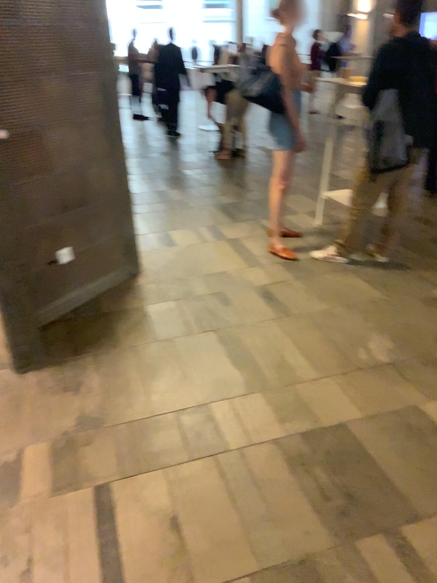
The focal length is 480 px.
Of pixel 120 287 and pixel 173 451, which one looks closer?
pixel 173 451

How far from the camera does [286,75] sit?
11.0 feet

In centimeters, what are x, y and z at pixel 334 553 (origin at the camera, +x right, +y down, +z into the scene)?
(37, 84, 152)

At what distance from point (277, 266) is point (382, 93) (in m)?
1.32

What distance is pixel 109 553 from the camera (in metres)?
1.55

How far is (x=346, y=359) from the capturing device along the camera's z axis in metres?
2.47

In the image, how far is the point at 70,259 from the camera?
2.97 m

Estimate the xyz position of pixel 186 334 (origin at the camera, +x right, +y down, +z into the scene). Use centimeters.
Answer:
(-18, 28, 275)

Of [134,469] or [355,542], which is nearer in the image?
[355,542]

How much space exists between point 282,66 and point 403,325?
1927mm

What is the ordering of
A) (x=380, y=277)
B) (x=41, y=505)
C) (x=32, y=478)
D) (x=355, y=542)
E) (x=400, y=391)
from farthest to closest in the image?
(x=380, y=277)
(x=400, y=391)
(x=32, y=478)
(x=41, y=505)
(x=355, y=542)

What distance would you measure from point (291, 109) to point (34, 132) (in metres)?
1.80

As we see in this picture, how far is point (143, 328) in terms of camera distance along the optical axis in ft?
9.30

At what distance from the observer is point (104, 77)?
289 centimetres

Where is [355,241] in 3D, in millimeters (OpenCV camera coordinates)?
(994, -316, 3504)

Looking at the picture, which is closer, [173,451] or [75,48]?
[173,451]

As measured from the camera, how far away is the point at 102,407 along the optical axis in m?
2.20

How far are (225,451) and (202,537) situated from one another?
1.30 feet

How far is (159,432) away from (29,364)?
34.3 inches

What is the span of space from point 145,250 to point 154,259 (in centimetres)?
23

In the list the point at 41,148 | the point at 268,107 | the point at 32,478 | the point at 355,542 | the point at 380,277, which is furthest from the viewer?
the point at 268,107

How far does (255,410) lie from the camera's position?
216 centimetres

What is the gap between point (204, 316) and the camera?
2.94 metres
